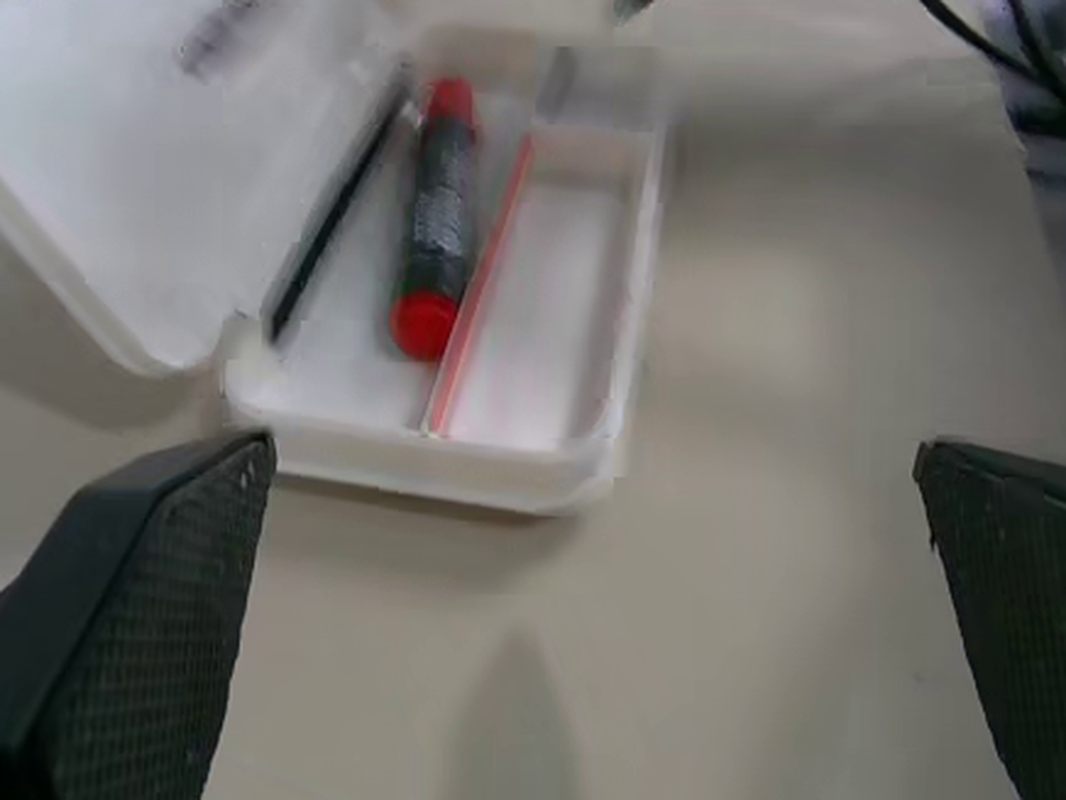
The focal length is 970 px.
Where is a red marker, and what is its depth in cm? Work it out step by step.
Location: (433, 204)
Opposite edges: (407, 216), (477, 226)
Size in pixels = √((477 − 407)² + (226 − 216)²) = 71 px
Actual size ≈ 1.9 cm
Distance = focal length × actual size / size in pixels = 970 × 1.9 / 71 = 26.0 cm
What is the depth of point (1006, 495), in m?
0.086
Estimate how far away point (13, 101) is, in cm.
17.8
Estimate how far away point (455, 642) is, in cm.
18.0
